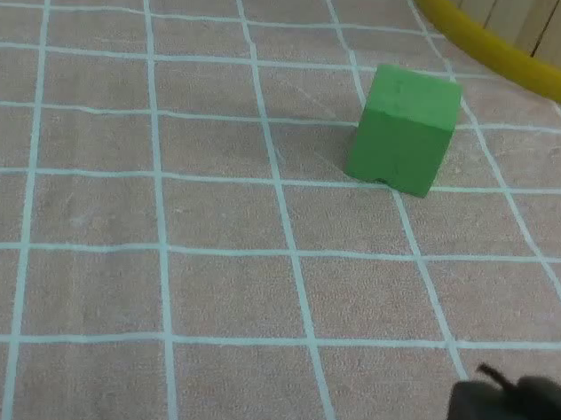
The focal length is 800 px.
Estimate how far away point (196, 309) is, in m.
0.27
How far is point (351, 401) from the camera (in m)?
0.25
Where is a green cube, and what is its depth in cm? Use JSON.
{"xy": [405, 131], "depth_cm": 31.2}
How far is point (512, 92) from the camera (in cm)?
39.2
